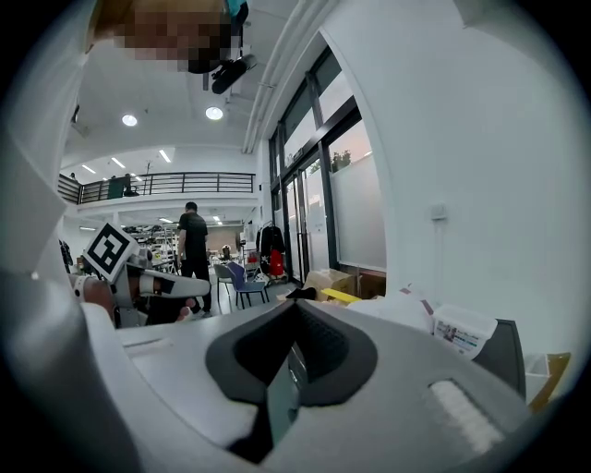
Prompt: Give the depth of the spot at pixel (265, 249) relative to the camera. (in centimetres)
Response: 303.3 centimetres.

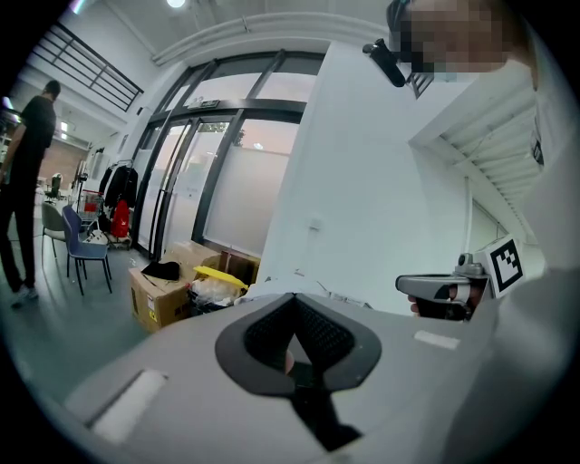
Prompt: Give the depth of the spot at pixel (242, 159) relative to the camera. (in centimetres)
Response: 148.6 centimetres.

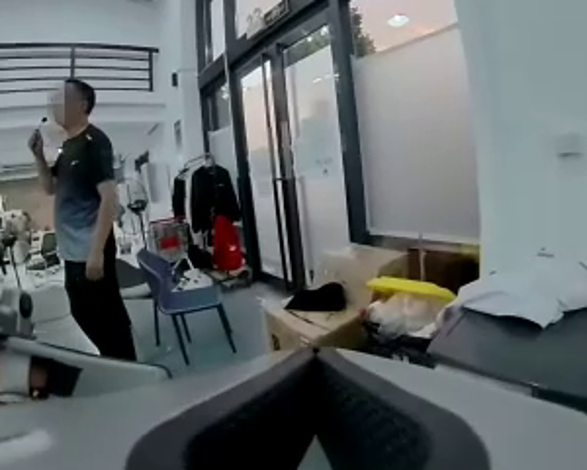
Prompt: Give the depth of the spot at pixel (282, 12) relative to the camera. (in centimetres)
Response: 206.0 centimetres.

